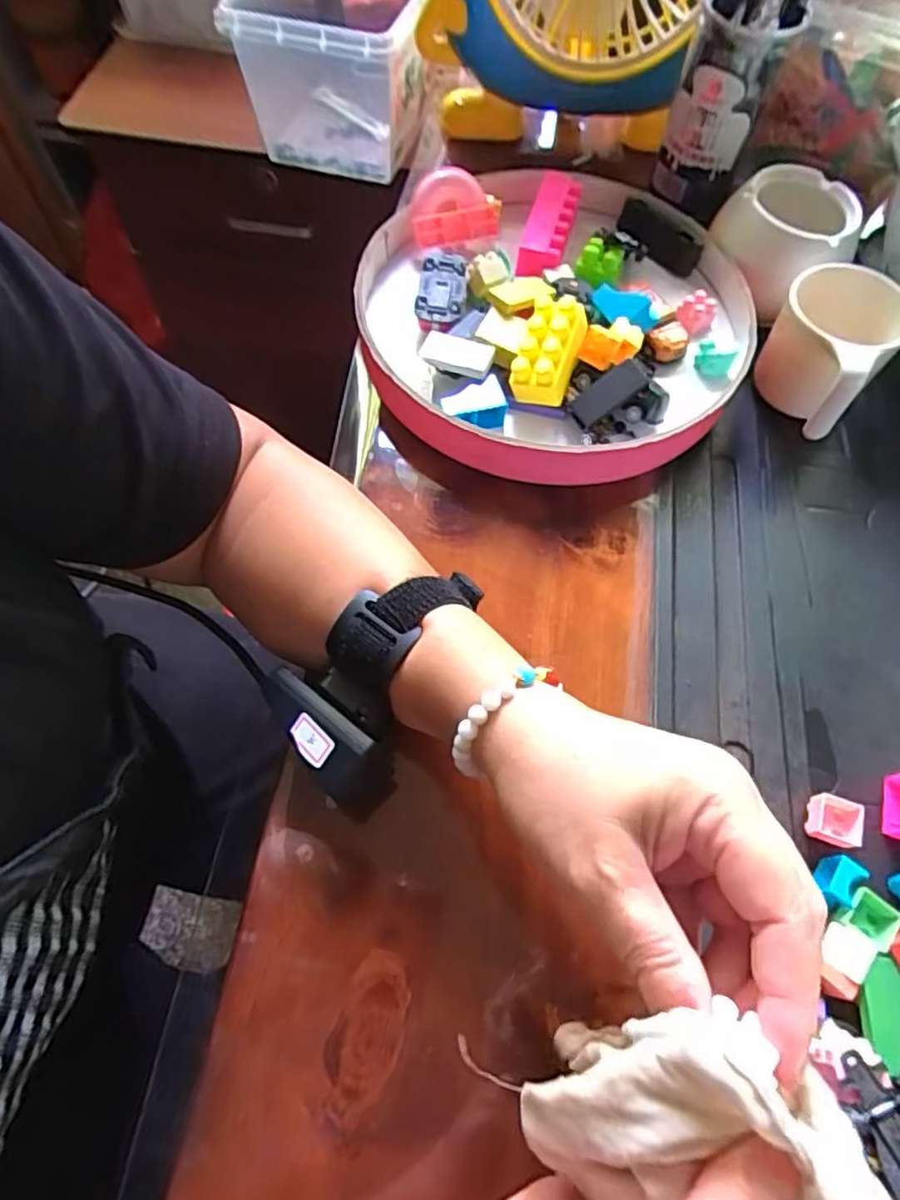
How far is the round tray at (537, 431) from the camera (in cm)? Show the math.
Edges: (356, 326), (757, 326)
Physical size ≈ 27.0 cm
Apparent size = 757 - 356 = 401 px
Focal length ≈ 640 px
Depth = focal length · physical size / apparent size = 640 · 27.0 / 401 = 43.1 cm
